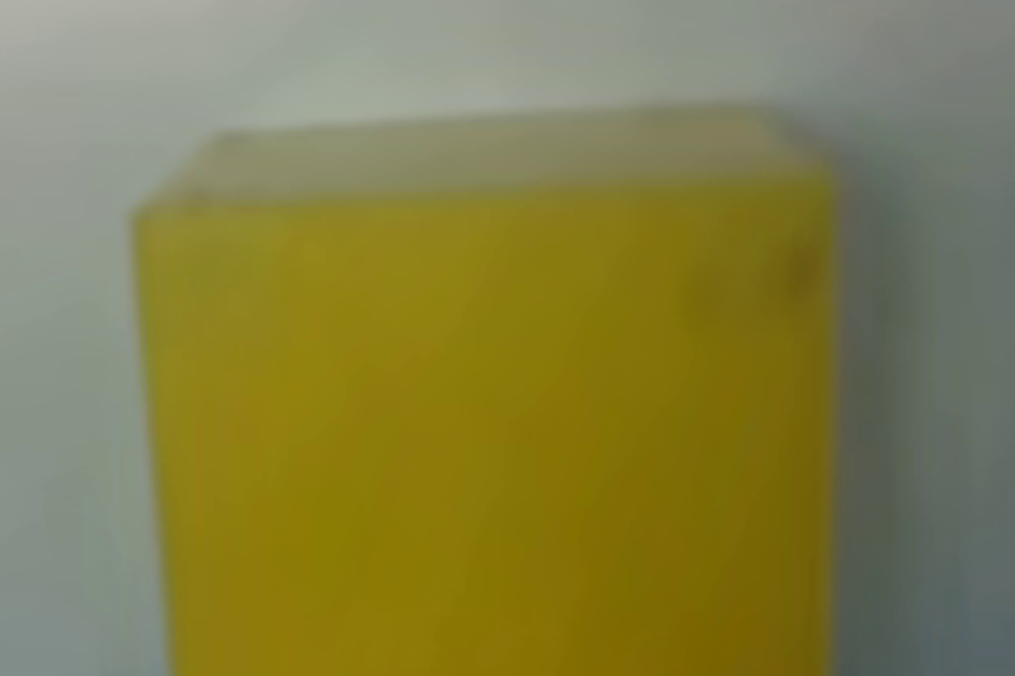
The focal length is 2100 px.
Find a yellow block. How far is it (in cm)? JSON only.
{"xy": [491, 383], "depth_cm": 12.8}
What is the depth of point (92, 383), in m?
0.168
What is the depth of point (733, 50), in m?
0.158
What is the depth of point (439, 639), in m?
0.133
